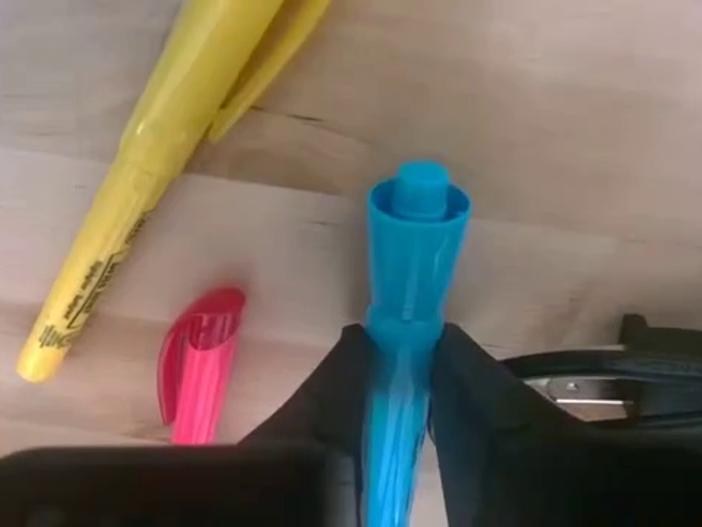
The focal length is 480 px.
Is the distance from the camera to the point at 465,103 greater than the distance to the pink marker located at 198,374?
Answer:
no
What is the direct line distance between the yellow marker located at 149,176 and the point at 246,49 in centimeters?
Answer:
approximately 3 cm
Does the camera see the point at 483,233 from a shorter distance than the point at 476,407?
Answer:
no
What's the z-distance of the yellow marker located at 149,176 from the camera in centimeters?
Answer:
approximately 8 cm
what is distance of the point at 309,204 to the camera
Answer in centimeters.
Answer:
approximately 10 cm
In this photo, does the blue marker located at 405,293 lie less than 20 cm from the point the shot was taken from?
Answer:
yes
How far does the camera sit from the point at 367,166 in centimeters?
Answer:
approximately 9 cm
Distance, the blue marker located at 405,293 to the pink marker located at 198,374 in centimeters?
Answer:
approximately 5 cm
